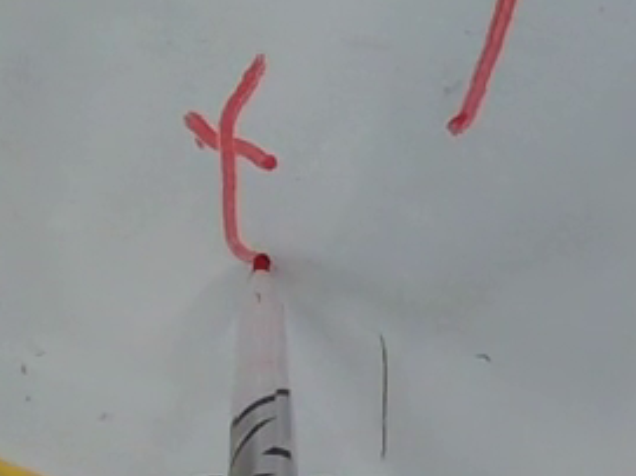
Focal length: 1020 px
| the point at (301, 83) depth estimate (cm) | 16.7 |
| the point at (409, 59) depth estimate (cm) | 16.2 |
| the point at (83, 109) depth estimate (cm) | 17.7 |
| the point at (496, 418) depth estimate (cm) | 20.1 |
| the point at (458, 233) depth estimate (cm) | 17.8 |
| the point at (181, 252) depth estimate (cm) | 19.1 |
